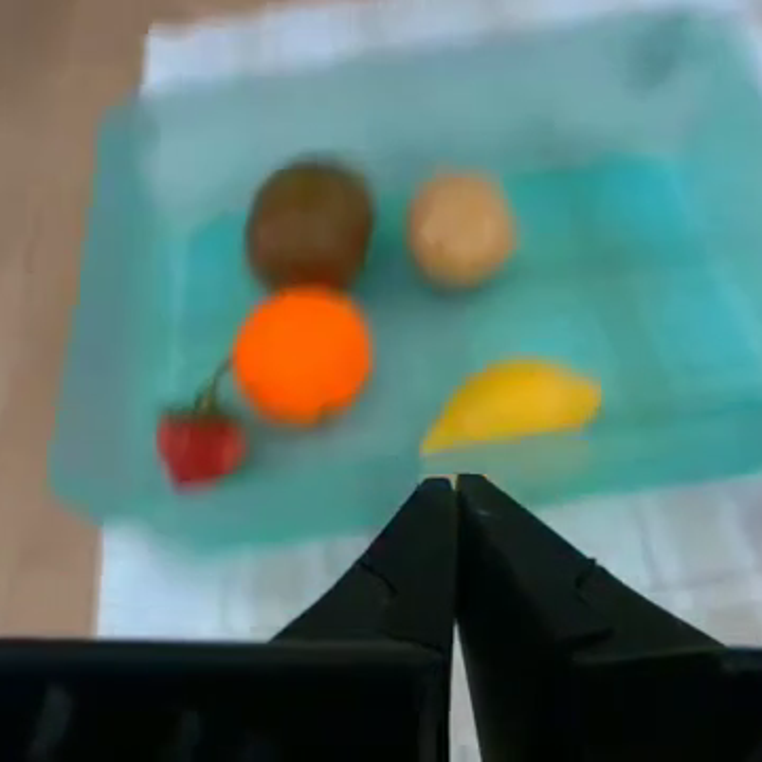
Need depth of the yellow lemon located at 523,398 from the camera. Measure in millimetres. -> It's roughly 222 mm from the lens.
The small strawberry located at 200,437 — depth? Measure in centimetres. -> It's 23.9 cm away.
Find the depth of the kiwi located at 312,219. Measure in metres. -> Approximately 0.266 m.
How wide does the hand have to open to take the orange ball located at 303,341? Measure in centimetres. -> Best guess: 4.9 cm.
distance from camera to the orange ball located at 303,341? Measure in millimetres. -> About 246 mm from the camera.
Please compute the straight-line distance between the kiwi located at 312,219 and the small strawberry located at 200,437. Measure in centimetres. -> It's about 9.4 cm.
